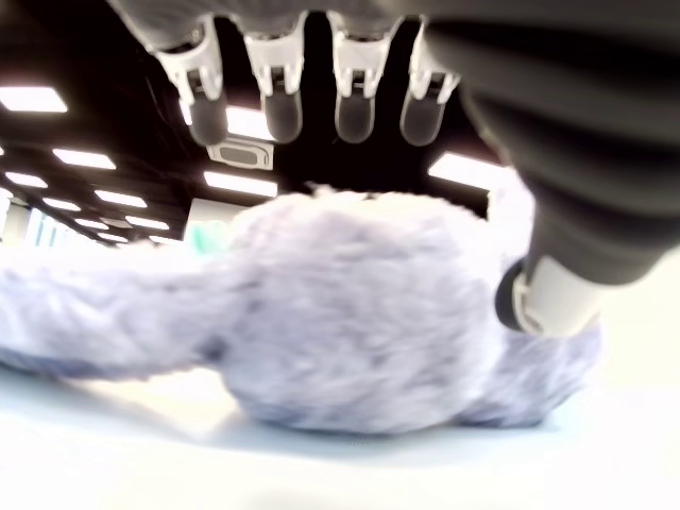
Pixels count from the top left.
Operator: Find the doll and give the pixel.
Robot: (x=361, y=308)
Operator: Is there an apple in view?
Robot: no
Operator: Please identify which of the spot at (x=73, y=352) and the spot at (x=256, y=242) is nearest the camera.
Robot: the spot at (x=73, y=352)
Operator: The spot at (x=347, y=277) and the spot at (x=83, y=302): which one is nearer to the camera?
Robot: the spot at (x=83, y=302)
